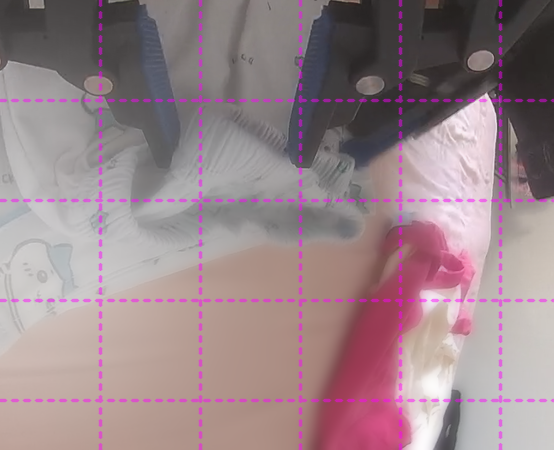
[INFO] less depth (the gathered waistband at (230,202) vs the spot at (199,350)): The gathered waistband at (230,202)
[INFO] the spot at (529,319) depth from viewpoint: 162.0 cm
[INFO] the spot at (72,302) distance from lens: 12.0 cm
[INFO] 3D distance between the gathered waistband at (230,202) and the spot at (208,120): 3.2 cm
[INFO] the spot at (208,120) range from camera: 10.5 cm
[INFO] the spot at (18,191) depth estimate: 9.7 cm
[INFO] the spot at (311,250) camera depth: 25.3 cm
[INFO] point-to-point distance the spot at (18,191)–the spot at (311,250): 18.9 cm
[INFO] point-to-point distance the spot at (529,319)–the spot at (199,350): 203.0 cm
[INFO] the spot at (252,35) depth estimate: 16.0 cm
